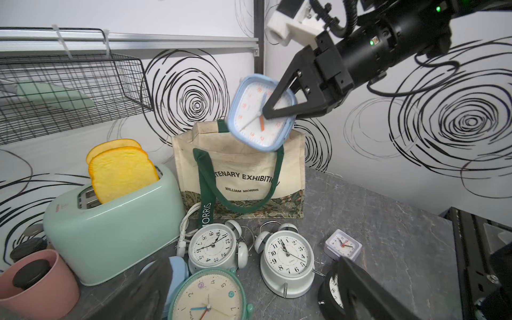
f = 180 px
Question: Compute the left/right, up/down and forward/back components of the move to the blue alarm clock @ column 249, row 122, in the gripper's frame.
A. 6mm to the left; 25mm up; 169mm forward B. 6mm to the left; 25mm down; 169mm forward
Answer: A.

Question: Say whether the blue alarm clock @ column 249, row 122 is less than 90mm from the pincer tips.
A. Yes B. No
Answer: B.

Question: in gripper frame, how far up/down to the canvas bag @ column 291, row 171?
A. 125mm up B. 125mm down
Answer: B.

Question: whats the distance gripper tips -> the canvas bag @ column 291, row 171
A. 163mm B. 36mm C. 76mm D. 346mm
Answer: D.

